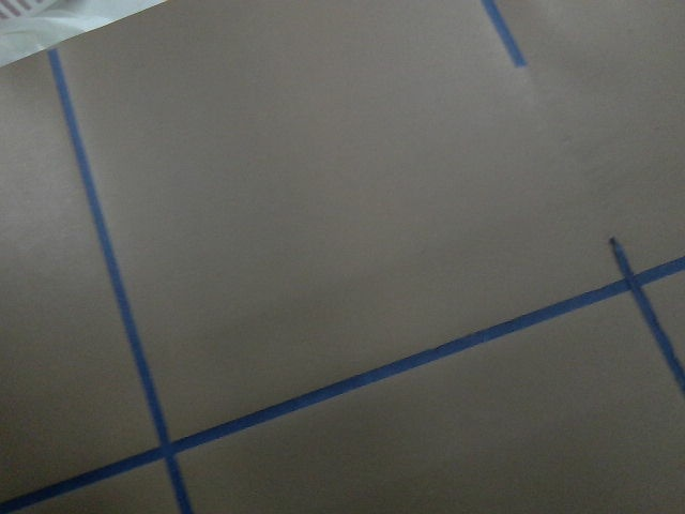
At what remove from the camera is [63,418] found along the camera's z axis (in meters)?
0.419

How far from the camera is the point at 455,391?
1.288 ft

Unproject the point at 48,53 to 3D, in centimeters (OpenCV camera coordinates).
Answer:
(-28.7, -20.1, 48.2)

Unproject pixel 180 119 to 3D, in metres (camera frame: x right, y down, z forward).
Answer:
(-0.149, -0.129, 0.456)

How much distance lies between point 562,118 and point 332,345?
10.74 inches

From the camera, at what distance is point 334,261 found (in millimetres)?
420

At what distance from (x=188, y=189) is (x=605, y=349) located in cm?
37.1

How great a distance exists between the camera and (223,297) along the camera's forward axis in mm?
424

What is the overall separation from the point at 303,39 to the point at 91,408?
14.73 inches

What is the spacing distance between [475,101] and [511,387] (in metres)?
0.242

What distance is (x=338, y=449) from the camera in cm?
39.4

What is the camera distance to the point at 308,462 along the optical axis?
394 millimetres

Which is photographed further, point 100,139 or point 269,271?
point 100,139

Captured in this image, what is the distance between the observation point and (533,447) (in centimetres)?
38.0

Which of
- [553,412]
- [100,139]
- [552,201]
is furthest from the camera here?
[100,139]

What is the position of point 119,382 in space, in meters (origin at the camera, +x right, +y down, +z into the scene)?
(-0.189, 0.104, 0.420)

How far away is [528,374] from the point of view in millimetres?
390

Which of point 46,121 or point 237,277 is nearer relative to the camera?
point 237,277

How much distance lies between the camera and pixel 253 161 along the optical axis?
1.452 feet

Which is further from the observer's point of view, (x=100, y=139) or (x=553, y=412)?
(x=100, y=139)

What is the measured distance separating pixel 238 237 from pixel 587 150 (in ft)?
0.997

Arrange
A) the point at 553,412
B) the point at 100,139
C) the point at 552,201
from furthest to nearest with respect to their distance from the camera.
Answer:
the point at 100,139
the point at 552,201
the point at 553,412

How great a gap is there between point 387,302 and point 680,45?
334mm
